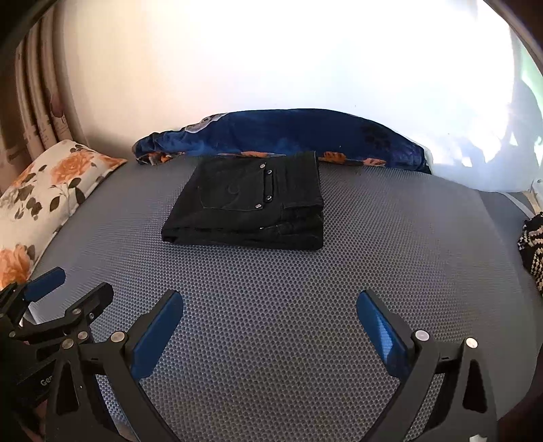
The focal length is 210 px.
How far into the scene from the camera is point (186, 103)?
1.627 feet

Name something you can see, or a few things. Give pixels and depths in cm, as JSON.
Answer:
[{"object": "bed", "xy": [271, 322], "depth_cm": 22.2}, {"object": "pants", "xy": [247, 207], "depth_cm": 31.9}]

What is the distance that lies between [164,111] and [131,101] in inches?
6.57

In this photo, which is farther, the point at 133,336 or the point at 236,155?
the point at 236,155

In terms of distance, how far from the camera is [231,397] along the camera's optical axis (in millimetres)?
160

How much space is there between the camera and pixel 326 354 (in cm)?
18.8

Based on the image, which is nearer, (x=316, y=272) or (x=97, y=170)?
(x=316, y=272)

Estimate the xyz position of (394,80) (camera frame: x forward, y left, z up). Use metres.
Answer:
(0.339, -0.304, 0.368)

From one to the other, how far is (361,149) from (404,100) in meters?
0.20

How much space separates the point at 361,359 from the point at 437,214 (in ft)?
1.10

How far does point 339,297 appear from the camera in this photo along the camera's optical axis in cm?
23.7

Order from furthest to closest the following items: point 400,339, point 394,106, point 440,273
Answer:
point 394,106
point 440,273
point 400,339

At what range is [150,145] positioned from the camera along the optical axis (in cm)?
50.7

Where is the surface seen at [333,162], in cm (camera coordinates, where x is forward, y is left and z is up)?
(45.1, -14.7, 16.0)

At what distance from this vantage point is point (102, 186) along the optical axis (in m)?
0.49

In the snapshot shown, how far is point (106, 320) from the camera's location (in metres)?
0.22

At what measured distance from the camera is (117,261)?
293mm

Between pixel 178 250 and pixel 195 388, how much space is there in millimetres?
206
